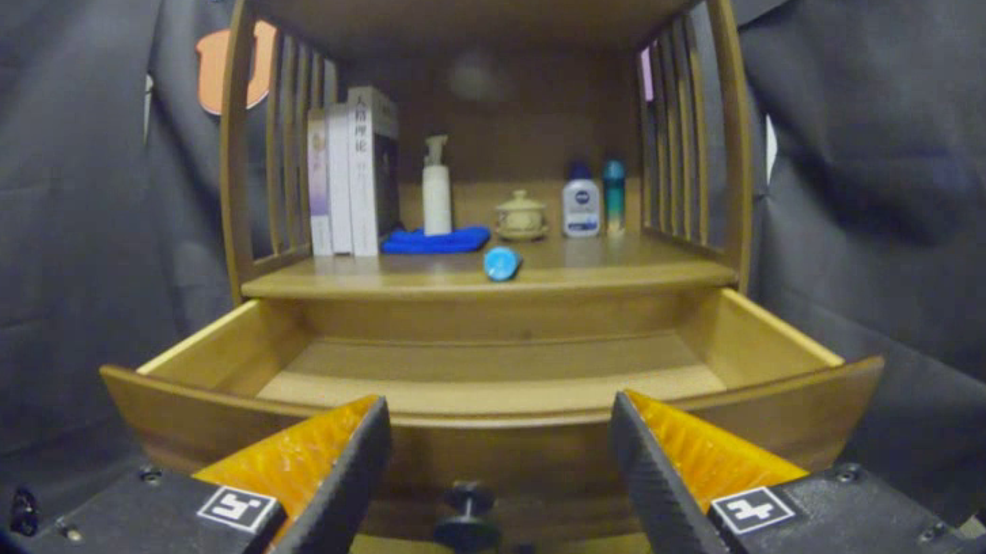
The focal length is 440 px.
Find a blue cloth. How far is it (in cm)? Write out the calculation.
Location: (410, 243)
Opposite edges: (382, 243), (487, 239)
Size in pixels = sqrt((487 - 382)^2 + (243 - 239)^2) = 105 px
Real size ≈ 15.1 cm
Depth = focal length * real size / size in pixels = 440 * 15.1 / 105 = 63.3 cm
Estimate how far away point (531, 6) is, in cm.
51.1
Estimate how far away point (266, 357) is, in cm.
40.5
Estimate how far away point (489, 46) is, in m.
0.663
